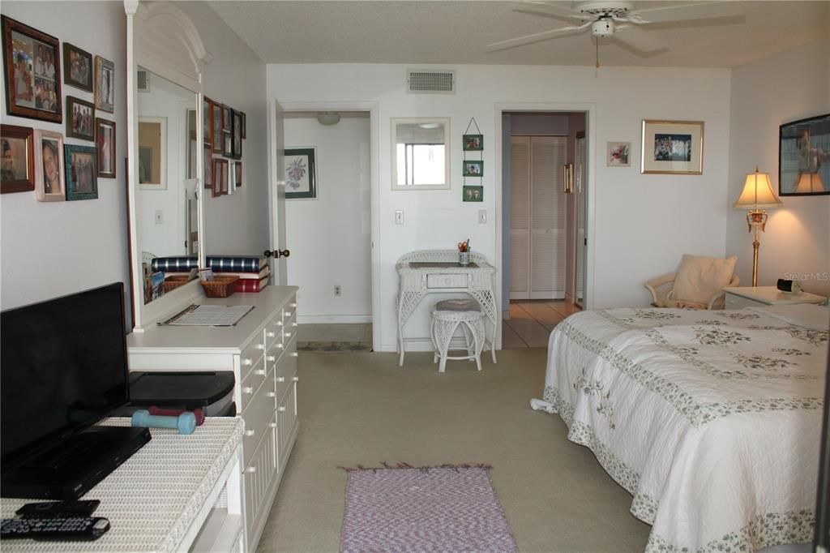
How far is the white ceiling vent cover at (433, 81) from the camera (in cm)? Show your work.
Opposite edges: (406, 81), (454, 82)
True span ≈ 38.3 cm
Span in the image = √((454 - 406)² + (82 - 81)²) = 48 px
Focal length ≈ 680 px
Distance = focal length · true span / span in the image = 680 · 38.3 / 48 = 542.6 cm
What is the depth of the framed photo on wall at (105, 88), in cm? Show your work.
Opposite edges: (104, 58), (104, 111)
True span ≈ 18.5 cm
Span in the image = 111 - 58 = 53 px
Distance = focal length · true span / span in the image = 680 · 18.5 / 53 = 237.4 cm
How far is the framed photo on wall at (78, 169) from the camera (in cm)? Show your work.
Opposite edges: (78, 145), (81, 200)
True span ≈ 17.6 cm
Span in the image = √((81 - 78)² + (200 - 145)²) = 55 px
Distance = focal length · true span / span in the image = 680 · 17.6 / 55 = 217.6 cm
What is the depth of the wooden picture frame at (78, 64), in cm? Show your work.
Opposite edges: (63, 42), (92, 92)
True span ≈ 18.0 cm
Span in the image = √((92 - 63)² + (92 - 42)²) = 58 px
Distance = focal length · true span / span in the image = 680 · 18.0 / 58 = 211.0 cm
